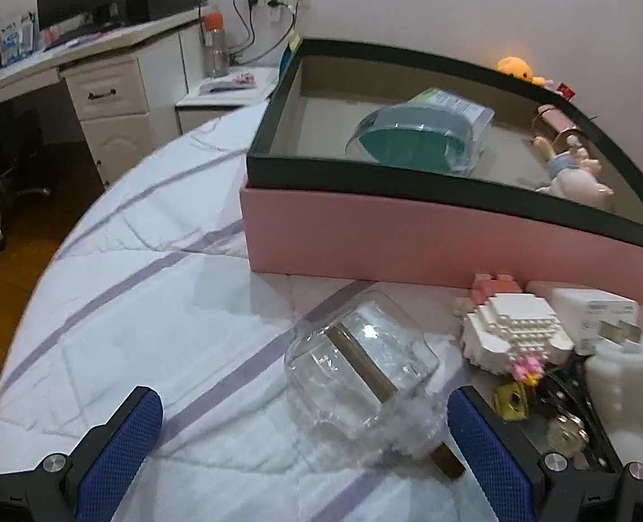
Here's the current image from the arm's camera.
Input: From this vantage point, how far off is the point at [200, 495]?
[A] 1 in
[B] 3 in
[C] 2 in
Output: B
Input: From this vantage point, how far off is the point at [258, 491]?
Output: 4 in
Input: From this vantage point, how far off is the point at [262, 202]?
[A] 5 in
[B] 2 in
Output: A
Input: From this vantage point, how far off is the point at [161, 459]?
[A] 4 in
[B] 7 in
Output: A
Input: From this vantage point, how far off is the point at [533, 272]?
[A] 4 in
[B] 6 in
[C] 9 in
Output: B
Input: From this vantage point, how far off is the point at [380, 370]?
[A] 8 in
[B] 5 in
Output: B
